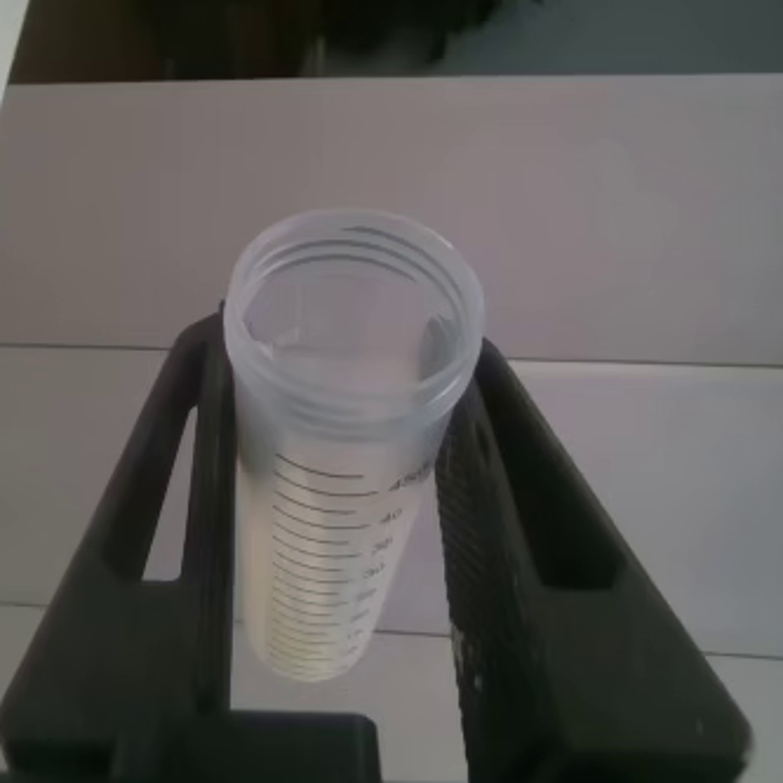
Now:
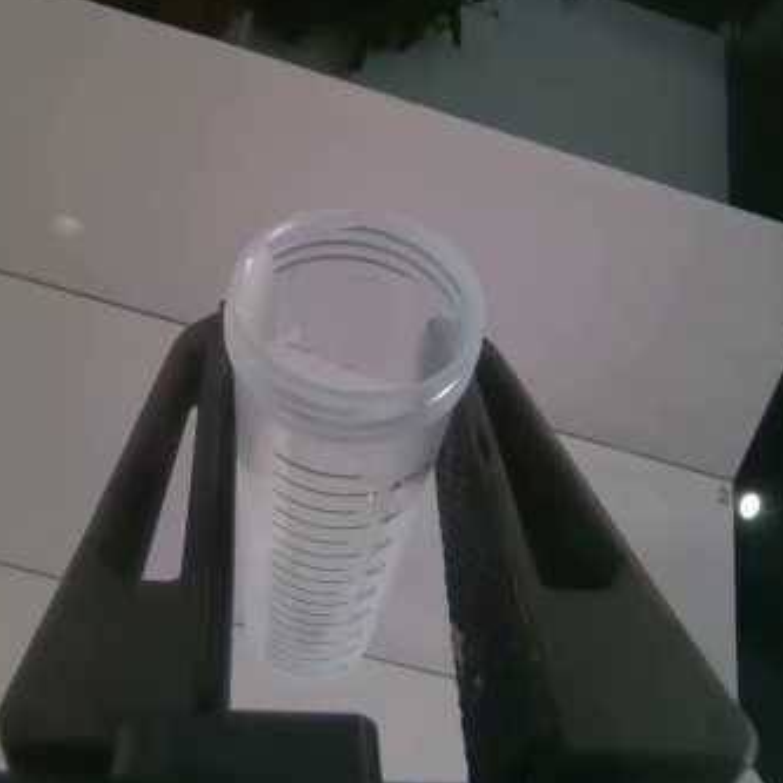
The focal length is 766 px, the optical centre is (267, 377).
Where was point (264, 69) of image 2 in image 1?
[340, 91]
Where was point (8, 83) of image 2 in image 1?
[112, 177]
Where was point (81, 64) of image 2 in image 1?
[171, 140]
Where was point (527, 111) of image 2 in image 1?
[632, 42]
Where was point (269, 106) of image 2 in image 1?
[353, 125]
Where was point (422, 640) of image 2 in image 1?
hidden
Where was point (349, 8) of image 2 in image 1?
[417, 1]
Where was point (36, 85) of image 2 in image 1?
[137, 171]
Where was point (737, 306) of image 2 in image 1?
out of view
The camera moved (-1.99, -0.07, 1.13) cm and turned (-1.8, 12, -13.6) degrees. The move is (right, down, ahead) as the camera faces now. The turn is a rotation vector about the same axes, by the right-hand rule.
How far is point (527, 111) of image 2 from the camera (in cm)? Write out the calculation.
In image 1: (632, 42)
Lens distortion: small
Corrected for the turn = (632, 42) rotated by (1.8, -12, 13.6) degrees = (519, 113)
Parallax in x = 519 - 527 = -8 px, too small to triangulate
Depth ≈ 346.8 cm
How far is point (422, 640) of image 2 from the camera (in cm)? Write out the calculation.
In image 1: hidden, so can't triangulate
Depth ≈ 105.8 cm
